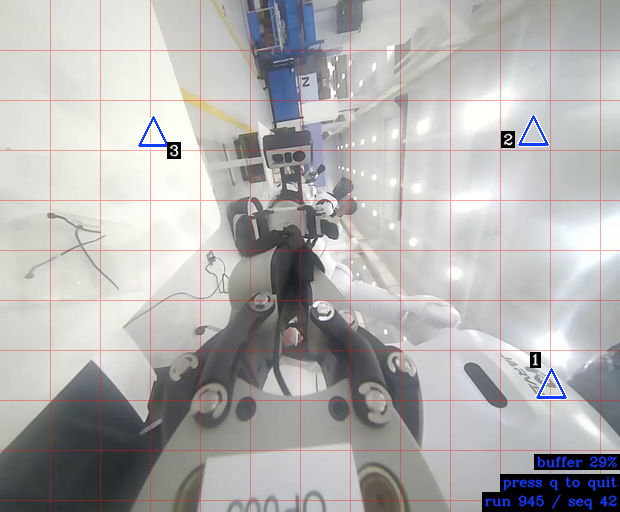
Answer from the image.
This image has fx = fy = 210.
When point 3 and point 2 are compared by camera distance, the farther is point 2.
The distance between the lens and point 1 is 32 cm.
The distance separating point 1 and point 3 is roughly 80 cm.
